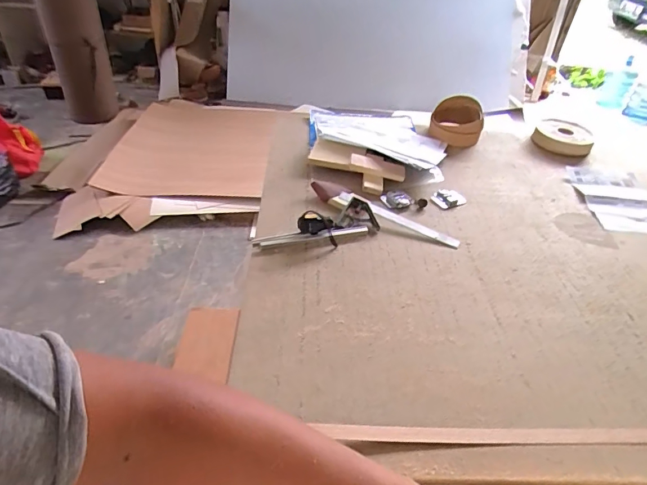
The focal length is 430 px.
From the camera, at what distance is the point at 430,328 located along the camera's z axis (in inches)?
31.06

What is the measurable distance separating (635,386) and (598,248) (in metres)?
0.418

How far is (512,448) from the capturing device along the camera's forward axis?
627 millimetres

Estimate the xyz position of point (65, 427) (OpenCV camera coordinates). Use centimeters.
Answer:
(-13.1, 9.4, 21.8)

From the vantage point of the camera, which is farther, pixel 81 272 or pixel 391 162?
pixel 81 272

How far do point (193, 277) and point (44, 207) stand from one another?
3.634ft

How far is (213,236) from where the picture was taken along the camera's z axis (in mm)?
2286

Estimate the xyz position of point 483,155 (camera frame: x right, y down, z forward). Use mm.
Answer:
(512, -281, 1383)

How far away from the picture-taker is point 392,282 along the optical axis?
87.5 centimetres

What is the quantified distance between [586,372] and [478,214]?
1.547 ft

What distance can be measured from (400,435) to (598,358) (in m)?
0.415

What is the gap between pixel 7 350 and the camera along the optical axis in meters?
0.223

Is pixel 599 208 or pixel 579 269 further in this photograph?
pixel 599 208

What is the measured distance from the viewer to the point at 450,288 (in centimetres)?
87.6

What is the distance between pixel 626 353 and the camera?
30.91 inches

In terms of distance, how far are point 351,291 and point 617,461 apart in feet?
1.598

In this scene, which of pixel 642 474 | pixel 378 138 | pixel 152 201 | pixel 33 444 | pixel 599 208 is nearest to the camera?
pixel 33 444

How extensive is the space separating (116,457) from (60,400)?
53 mm

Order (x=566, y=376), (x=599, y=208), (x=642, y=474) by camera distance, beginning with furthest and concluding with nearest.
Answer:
1. (x=599, y=208)
2. (x=566, y=376)
3. (x=642, y=474)

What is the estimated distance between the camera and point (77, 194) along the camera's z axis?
96.35 inches

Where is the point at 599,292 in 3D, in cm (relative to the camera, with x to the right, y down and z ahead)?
(58.7, 10.6, 91.7)

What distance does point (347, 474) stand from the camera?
11.86 inches

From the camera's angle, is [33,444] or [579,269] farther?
[579,269]
